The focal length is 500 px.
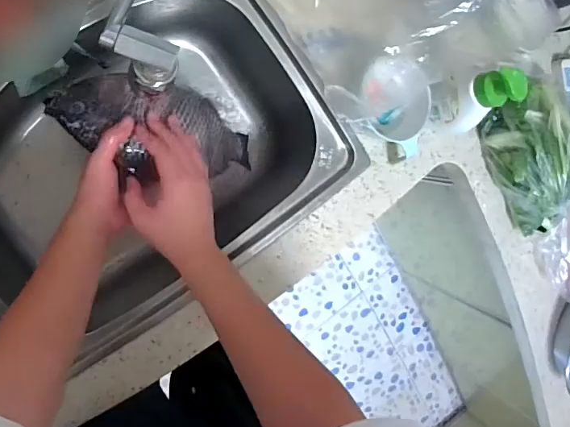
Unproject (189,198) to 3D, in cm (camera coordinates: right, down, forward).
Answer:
(-9.6, -1.5, 49.4)

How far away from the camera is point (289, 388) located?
0.438m

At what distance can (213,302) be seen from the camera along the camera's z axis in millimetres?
490

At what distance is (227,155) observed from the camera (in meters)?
0.628

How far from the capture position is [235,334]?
47.8cm

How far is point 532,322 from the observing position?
2.871ft

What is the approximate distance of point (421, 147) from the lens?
742 millimetres

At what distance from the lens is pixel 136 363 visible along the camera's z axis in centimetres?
63.0

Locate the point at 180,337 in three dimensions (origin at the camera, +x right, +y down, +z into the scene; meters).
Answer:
(-0.134, 0.169, 0.648)

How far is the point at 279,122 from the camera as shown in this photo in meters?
0.876

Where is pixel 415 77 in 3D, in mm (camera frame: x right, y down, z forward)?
(184, -175, 645)

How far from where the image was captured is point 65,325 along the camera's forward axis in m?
0.426
